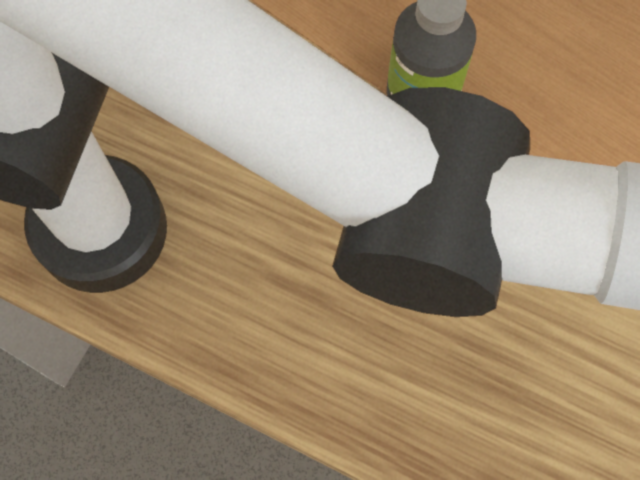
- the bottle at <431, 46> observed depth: 54.8 centimeters
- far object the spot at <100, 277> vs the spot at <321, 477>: the spot at <321, 477>
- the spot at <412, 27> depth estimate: 55.0 centimeters
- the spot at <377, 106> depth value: 32.7 centimeters
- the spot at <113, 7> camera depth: 27.8 centimeters
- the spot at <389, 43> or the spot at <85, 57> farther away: the spot at <389, 43>
